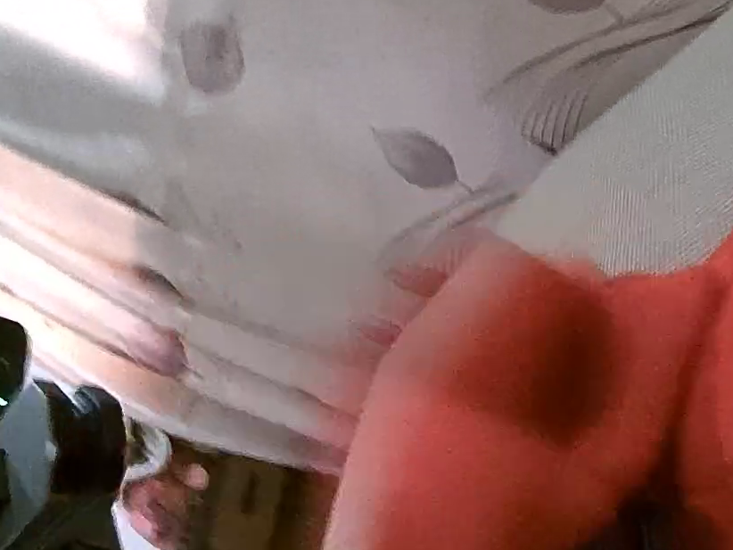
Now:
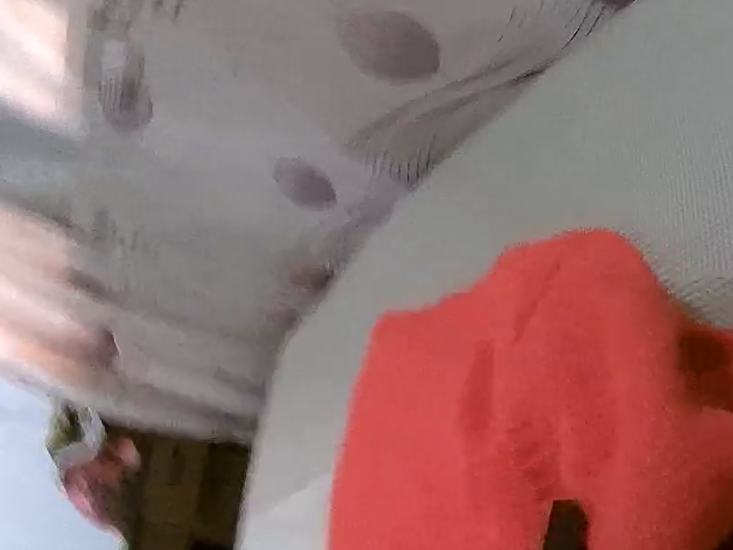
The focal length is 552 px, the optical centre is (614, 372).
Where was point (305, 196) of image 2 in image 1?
[420, 172]
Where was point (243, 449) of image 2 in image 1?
[329, 483]
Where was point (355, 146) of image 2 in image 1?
[493, 99]
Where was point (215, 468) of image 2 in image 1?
[294, 500]
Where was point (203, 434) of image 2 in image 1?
[282, 459]
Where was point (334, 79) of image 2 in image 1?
[477, 9]
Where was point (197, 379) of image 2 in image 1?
[278, 396]
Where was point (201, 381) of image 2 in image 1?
[282, 399]
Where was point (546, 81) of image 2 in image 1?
out of view
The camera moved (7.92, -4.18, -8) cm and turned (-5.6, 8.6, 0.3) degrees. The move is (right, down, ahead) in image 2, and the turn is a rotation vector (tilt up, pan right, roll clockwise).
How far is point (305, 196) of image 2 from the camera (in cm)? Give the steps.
Match in image 1: (420, 172)
Lens distortion: too large to triangulate
Depth by eye ≈ 49.3 cm
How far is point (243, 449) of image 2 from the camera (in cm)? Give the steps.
Match in image 1: (329, 483)
Lens distortion: too large to triangulate
Depth by eye ≈ 113.1 cm
